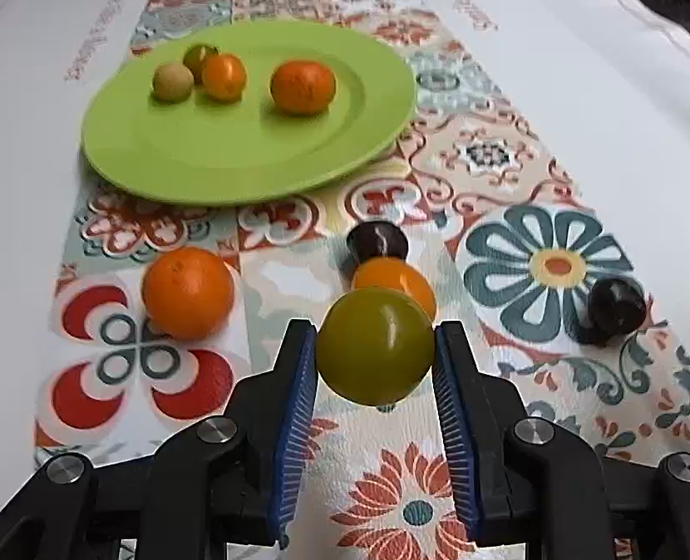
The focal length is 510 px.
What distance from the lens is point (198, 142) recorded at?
0.958ft

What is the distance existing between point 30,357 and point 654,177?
1.182 ft

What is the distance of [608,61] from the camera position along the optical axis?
373 millimetres

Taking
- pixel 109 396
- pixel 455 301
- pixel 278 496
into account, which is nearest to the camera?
pixel 278 496

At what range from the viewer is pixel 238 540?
2.84 inches

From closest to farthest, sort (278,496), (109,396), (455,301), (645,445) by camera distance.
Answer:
(278,496)
(645,445)
(109,396)
(455,301)

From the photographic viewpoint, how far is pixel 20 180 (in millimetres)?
282

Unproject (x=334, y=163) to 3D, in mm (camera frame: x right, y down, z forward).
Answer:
(-5, -59, 254)

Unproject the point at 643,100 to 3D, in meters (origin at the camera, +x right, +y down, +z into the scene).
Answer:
(0.235, -0.134, 0.333)

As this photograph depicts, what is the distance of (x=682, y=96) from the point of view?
0.341 m

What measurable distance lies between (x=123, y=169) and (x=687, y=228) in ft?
1.052

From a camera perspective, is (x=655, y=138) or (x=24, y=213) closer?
(x=24, y=213)

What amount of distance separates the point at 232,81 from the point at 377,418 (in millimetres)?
228

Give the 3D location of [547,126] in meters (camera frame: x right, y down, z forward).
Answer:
(0.133, -0.098, 0.305)

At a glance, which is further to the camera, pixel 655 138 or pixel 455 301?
pixel 655 138

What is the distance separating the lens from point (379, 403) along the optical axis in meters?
0.117

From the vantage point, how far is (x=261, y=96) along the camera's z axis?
32.1 cm

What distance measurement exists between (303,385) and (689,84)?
445mm

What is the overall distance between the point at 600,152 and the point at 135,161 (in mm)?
283

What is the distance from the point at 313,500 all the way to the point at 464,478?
0.105 metres

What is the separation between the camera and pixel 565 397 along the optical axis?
0.623 ft

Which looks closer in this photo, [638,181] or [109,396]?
[109,396]

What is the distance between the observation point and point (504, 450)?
0.257ft
